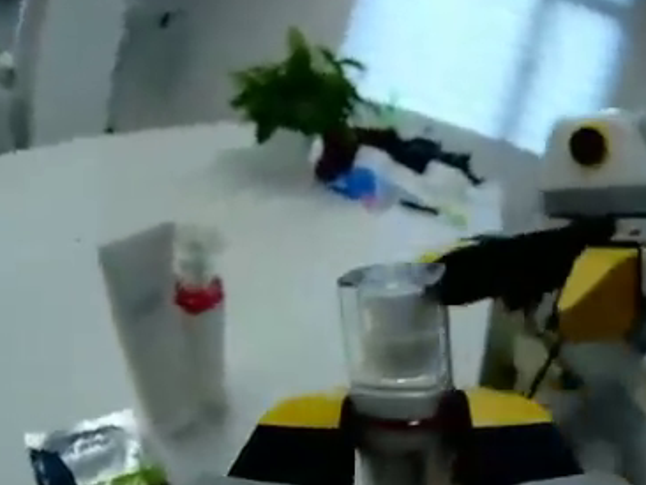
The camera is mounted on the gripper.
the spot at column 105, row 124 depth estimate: 2.62 metres.
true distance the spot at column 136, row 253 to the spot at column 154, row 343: 0.07 metres.
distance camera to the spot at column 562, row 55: 1.62 metres.
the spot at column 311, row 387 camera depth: 0.37 metres.
